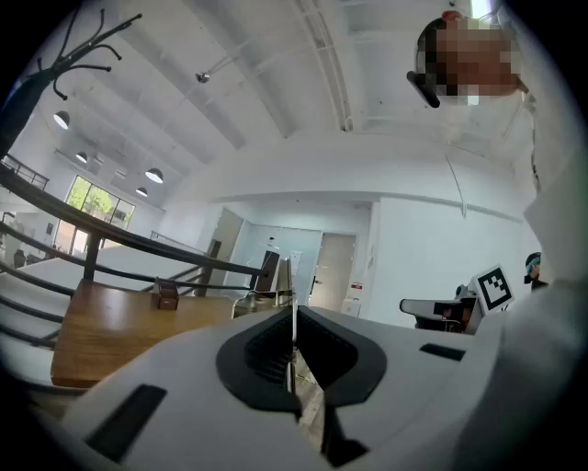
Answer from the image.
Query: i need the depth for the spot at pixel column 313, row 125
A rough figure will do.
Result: Looks like 7ft.
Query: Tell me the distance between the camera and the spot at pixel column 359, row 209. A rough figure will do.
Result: Maybe 11ft.
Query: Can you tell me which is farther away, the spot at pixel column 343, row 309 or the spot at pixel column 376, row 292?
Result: Farther: the spot at pixel column 343, row 309
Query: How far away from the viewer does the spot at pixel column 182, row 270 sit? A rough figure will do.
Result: About 6ft from the camera.
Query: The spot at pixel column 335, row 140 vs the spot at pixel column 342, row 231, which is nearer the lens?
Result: The spot at pixel column 335, row 140 is nearer.
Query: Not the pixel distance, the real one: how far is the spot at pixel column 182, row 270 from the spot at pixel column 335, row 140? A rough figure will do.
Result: I'd say 11ft.
